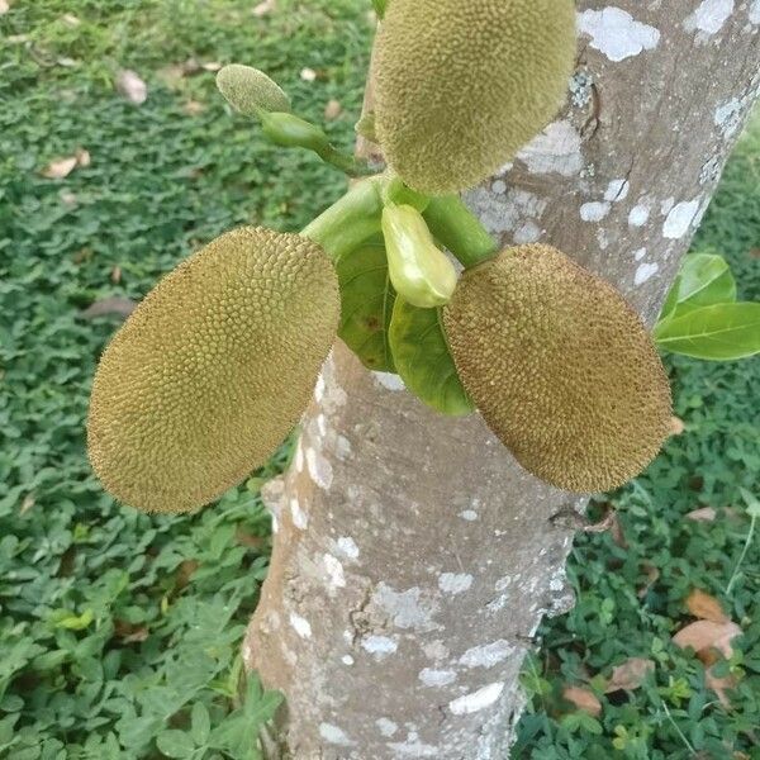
**Question:** Could you estimate how far the dry fallen leaf at <708, 639> is from the camera (mm)? A rough figure will do. Return JSON.
**Answer:** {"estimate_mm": 1990}

**Question:** What's the distance between the green leaf at <366, 304> and the jackfruit at <212, 369> (mm)? A rough figure will do. Return JSON.
**Answer:** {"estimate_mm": 195}

**Question:** What's the range from the camera to the elongated green bud at <416, 259> (mm)? A rough figure will do. Return JSON.
**Answer:** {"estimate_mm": 827}

**Question:** Could you tell me how far apart the spot at pixel <649, 61> and the white lichen spot at <617, 33> really are (mm)? A rough figure will do. Return JSON.
**Answer:** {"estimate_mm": 28}

